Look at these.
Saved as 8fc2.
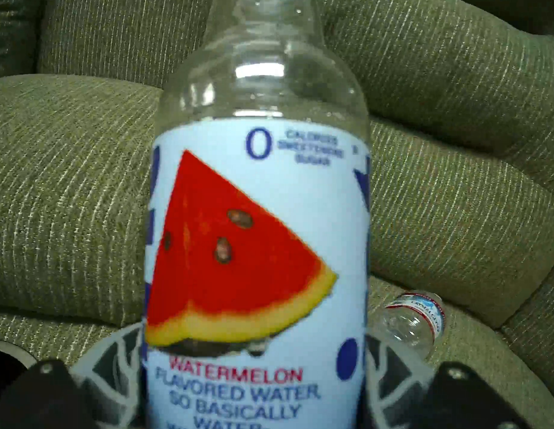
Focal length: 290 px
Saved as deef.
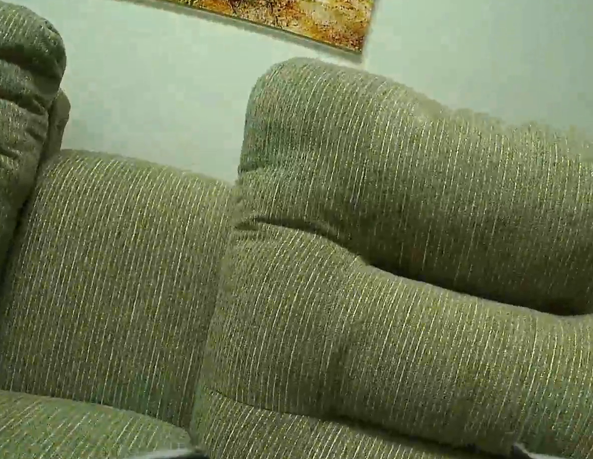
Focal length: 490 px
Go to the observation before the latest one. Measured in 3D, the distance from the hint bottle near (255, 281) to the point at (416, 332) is 27.9 cm.
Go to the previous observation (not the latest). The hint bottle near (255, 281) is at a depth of 6.1 cm.
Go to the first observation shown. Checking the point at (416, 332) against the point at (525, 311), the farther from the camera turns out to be the point at (525, 311).
